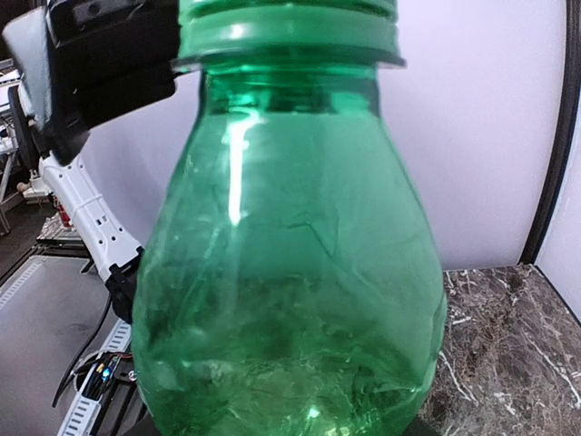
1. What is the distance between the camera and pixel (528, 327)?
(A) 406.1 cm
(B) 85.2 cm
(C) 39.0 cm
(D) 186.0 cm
C
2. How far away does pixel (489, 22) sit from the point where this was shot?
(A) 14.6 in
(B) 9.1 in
A
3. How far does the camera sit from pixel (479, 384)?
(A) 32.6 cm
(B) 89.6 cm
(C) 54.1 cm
A
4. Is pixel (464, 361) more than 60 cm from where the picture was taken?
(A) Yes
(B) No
B
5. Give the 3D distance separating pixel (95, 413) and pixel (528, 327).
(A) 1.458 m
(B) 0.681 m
B
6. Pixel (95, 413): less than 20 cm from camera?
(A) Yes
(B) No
B
